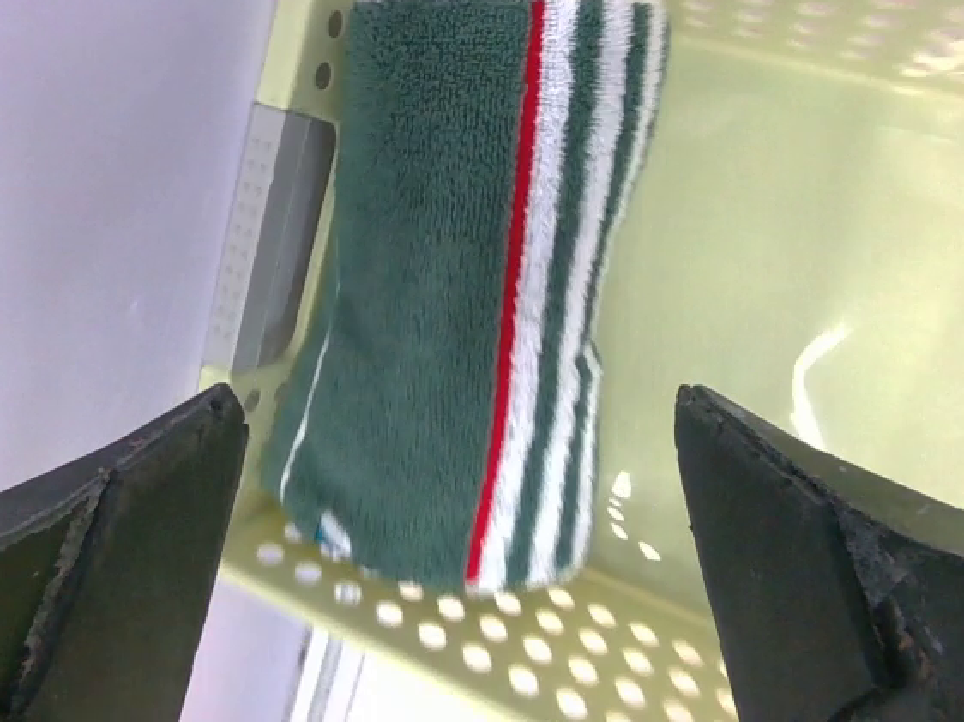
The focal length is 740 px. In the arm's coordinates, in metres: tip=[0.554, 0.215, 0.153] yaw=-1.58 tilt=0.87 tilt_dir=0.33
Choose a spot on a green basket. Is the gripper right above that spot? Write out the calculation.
Green basket: at (892, 251)
Spot straight below the gripper: (537, 369)
Offset right in the image ≈ 0.095 m
Offset up in the image ≈ 0.034 m
Image right, in the arm's axes = (cos(yaw), sin(yaw)) = (cos(-1.58), sin(-1.58)) = (-0.009, -1.000)
Image up, in the arm's axes = (-sin(yaw), cos(yaw)) = (1.000, -0.009)
Move = offset right × image right + offset up × image up = 0.095 × (-0.009, -1.000) + 0.034 × (1.000, -0.009) = (0.033, -0.095) m
Goal = tip + move = (0.554, 0.215) + (0.033, -0.095) = (0.587, 0.120) m
Distance to move = √(0.033² + (-0.095)²) = 0.101 m
Lined up (within 0.02 m)? 0.101 ≥ 0.02, so no
